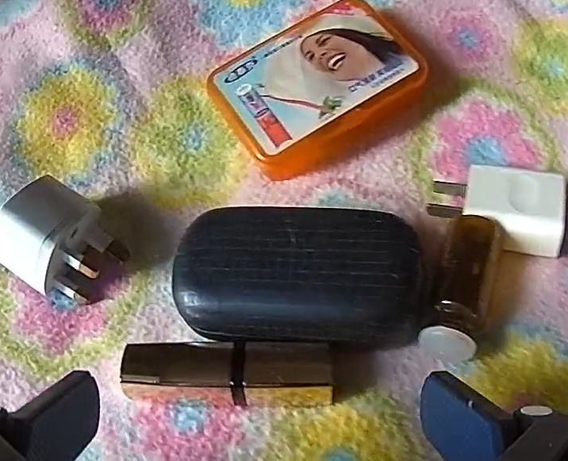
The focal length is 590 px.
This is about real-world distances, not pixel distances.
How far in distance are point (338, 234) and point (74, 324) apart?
109 mm

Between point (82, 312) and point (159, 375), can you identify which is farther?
point (82, 312)

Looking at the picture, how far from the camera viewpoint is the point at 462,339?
184 millimetres

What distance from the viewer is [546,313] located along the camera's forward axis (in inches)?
7.90

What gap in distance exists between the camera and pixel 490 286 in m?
0.20

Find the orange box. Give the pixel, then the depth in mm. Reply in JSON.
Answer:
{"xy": [316, 84], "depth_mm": 240}

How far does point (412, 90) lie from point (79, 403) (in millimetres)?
186

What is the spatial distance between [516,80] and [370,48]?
7.4 centimetres

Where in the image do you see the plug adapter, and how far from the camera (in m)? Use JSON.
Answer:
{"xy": [47, 239], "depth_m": 0.203}

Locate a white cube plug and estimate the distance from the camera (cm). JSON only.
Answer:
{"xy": [519, 201], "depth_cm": 21.1}

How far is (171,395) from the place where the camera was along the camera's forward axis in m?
0.19

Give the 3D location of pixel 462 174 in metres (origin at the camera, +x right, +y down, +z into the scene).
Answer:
(0.075, -0.024, 0.243)

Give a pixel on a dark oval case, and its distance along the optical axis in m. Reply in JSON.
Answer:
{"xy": [298, 263], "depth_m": 0.194}

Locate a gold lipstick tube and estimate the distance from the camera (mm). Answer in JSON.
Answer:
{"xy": [229, 383], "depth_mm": 183}

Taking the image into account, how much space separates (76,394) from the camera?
11.5cm

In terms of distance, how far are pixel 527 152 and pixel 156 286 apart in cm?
16.6

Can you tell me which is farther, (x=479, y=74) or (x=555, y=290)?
(x=479, y=74)

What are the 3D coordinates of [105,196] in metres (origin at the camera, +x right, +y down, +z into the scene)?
(-0.078, -0.015, 0.252)

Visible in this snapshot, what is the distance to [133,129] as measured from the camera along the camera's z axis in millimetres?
265

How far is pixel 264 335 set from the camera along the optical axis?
19.2 cm

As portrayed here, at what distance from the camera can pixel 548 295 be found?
8.08 inches

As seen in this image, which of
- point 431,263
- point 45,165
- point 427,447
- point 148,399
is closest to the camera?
point 427,447

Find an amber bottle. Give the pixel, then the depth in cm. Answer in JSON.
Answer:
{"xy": [467, 266], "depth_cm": 19.9}
